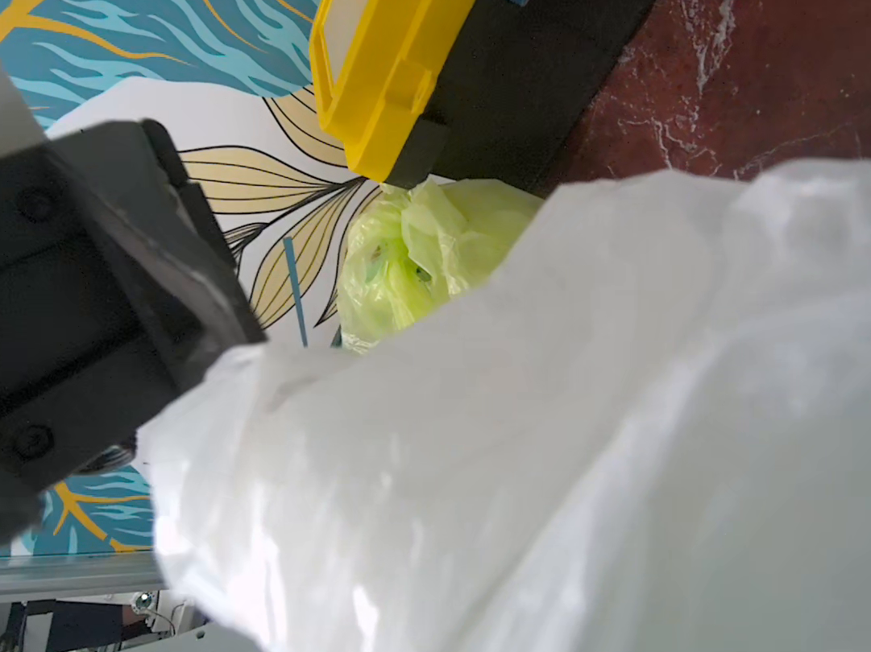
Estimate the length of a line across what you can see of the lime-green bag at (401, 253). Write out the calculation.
Physical size ≈ 14.9 cm
Endpoints: (336, 293), (512, 187)
Apparent size = sqrt((512 - 336)^2 + (293 - 187)^2) = 205 px
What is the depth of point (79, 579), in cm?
64.6
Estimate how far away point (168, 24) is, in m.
0.472
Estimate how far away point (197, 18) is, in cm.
47.8
